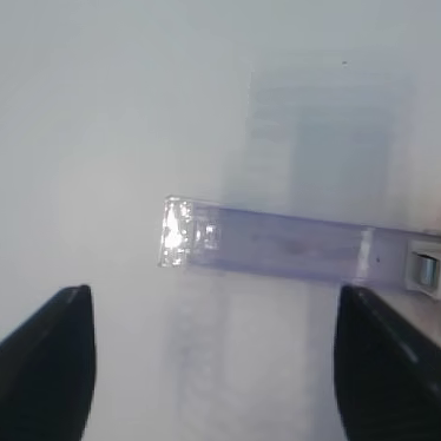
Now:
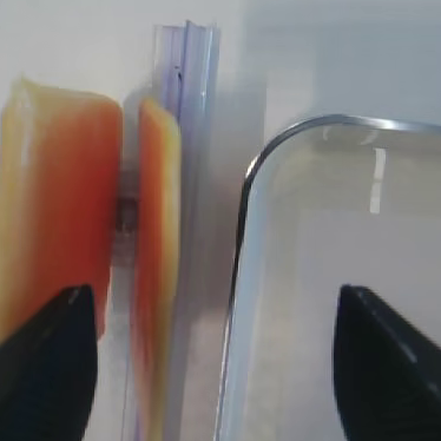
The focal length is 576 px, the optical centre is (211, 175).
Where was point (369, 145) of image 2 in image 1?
out of view
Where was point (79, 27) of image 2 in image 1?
[427, 146]
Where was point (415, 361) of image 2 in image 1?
on the gripper
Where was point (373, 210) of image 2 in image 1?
out of view
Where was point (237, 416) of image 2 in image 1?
out of view
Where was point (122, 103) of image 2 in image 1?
out of view
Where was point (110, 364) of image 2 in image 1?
hidden
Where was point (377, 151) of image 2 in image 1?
out of view
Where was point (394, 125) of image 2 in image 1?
out of view
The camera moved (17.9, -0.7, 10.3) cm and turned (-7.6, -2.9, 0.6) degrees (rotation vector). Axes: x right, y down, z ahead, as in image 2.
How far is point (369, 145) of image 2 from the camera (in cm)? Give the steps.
Same point in image 1: out of view, so can't triangulate
Estimated depth ≈ 20.1 cm
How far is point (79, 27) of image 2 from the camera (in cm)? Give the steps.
Same point in image 1: (427, 146)
Lens distortion: small
With the camera's turn undone = (427, 146) rotated by (7.6, 2.9, -0.6) degrees = (464, 64)
Parallax in x = 464 − 79 = 385 px
Pixels from centre = 464 − 211 = 253 px
Depth = (focal length × move right − pixels from centre × move ahead) / parallax = (576 × 17.9 − 253 × 10.3) / 385 = (10310.4 − 2605.9) / 385 = 7704.5 / 385 = 20.0 cm
